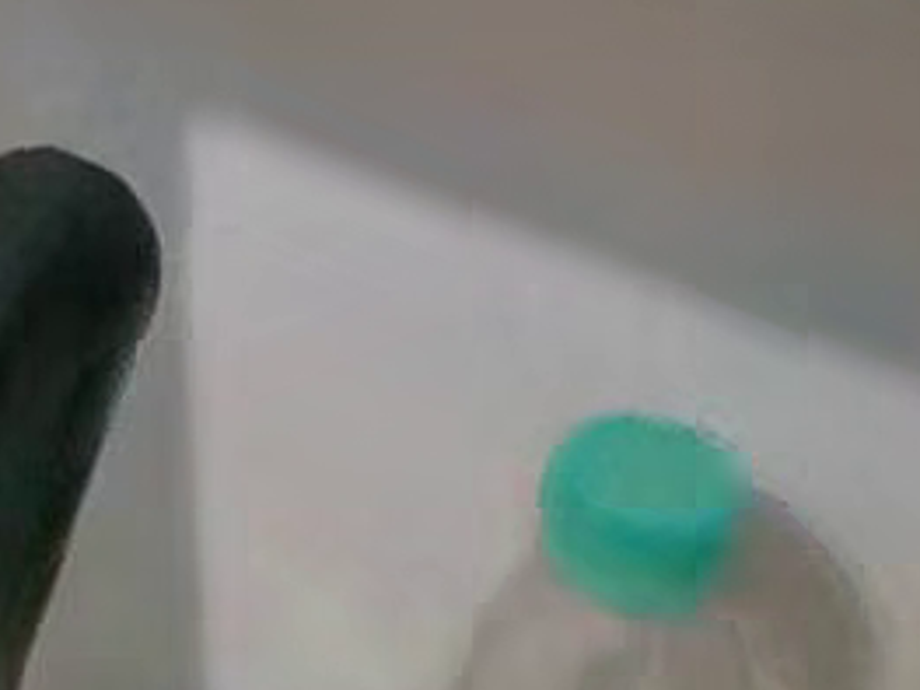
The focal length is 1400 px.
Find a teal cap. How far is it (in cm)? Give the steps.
Pixel: (638, 492)
Edges: (542, 481), (728, 543)
Apparent span = sqrt((728 - 542)^2 + (543 - 481)^2) = 196 px
Real span: about 2.7 cm
Distance from the camera = focal length * real span / apparent span = 1400 * 2.7 / 196 = 19.3 cm
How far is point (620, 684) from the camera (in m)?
0.23
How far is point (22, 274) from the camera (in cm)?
8.2
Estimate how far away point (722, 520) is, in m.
0.19
